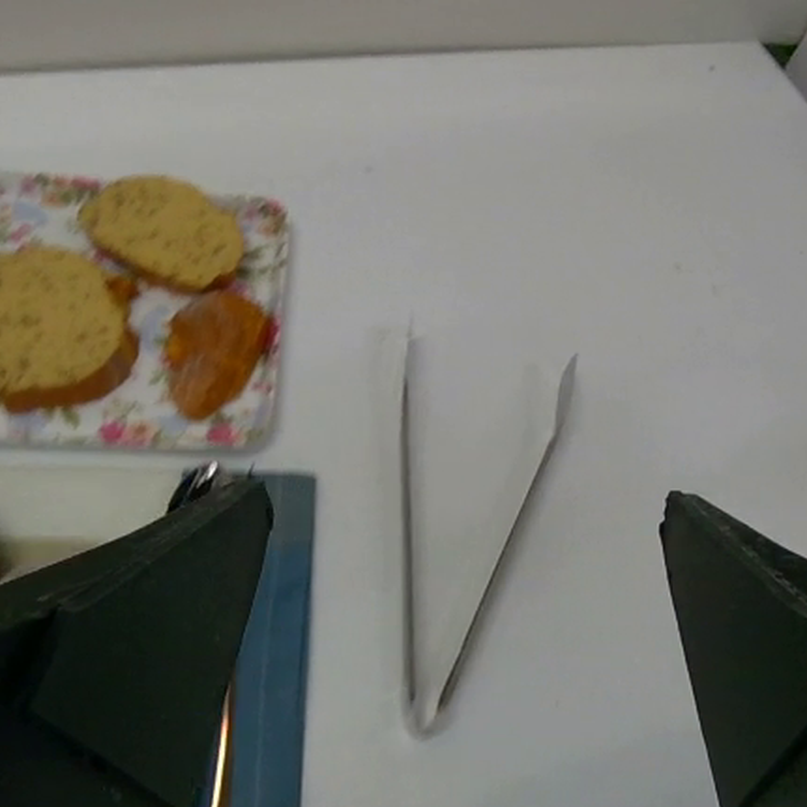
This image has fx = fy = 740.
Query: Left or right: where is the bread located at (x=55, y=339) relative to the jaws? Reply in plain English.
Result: I'm going with left.
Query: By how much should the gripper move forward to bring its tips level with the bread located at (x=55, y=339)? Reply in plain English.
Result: Looks like 0.238 meters.
